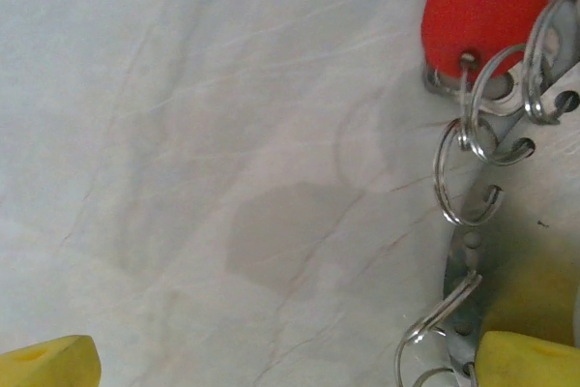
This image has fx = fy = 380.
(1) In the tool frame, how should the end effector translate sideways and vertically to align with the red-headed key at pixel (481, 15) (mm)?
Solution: Move 39 millimetres right and 74 millimetres up.
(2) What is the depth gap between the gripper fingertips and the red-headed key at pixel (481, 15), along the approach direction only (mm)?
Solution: Approx. 17 millimetres.
